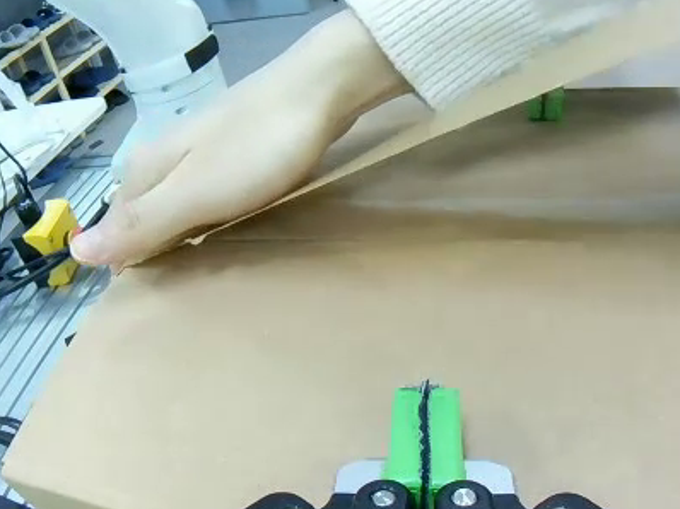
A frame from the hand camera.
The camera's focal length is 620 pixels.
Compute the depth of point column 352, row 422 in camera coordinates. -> 16.2 cm
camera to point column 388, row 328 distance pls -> 18.4 cm
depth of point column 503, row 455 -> 14.3 cm
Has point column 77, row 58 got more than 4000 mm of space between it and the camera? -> no
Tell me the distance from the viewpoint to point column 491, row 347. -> 16.9 cm
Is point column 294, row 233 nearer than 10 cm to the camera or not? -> no
